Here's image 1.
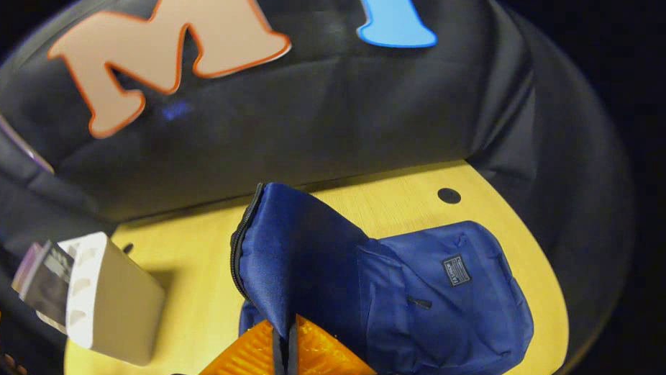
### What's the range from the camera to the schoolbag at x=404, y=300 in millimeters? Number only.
247

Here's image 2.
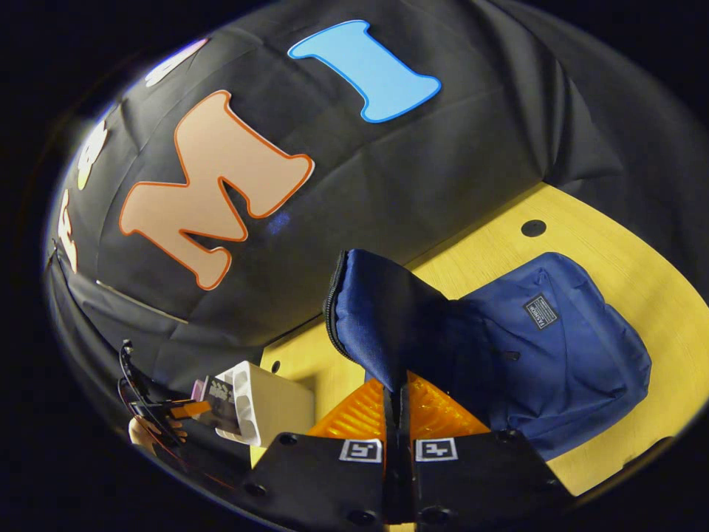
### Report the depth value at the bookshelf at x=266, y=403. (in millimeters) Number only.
346

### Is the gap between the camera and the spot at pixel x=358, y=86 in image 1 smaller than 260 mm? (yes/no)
No

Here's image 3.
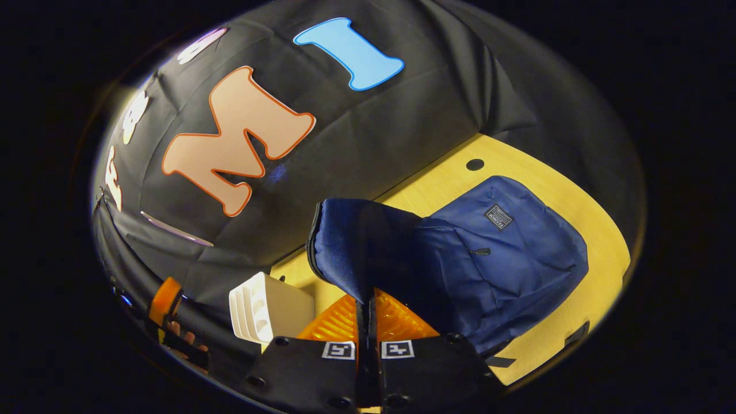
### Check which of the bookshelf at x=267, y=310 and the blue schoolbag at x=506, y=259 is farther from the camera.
bookshelf

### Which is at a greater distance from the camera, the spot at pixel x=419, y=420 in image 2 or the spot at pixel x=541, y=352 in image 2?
spot at pixel x=541, y=352 in image 2

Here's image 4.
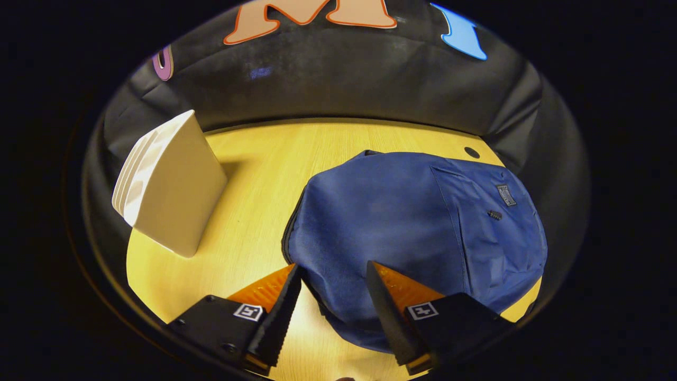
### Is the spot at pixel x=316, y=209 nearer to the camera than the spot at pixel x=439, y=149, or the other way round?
spot at pixel x=316, y=209

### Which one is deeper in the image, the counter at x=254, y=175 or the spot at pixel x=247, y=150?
spot at pixel x=247, y=150

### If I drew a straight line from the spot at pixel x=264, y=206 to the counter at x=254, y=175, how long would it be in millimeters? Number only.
88

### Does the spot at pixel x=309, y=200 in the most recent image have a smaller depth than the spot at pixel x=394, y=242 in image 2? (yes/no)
Yes

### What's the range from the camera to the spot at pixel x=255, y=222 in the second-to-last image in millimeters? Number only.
463

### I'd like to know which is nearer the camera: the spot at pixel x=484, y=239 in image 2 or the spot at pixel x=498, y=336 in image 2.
spot at pixel x=498, y=336 in image 2

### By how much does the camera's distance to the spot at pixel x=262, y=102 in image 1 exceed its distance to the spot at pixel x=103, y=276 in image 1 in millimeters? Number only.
182

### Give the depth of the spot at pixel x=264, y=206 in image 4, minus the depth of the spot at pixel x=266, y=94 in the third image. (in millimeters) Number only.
-53

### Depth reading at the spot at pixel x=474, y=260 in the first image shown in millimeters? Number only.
272

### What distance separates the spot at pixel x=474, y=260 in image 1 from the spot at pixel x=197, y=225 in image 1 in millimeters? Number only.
541

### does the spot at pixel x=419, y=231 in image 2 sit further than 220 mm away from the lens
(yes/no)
Yes

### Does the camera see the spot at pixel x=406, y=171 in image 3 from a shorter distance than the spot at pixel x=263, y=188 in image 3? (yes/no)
No

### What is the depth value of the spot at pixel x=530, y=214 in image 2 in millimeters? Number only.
415

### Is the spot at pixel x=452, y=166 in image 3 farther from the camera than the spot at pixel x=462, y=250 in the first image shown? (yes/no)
Yes

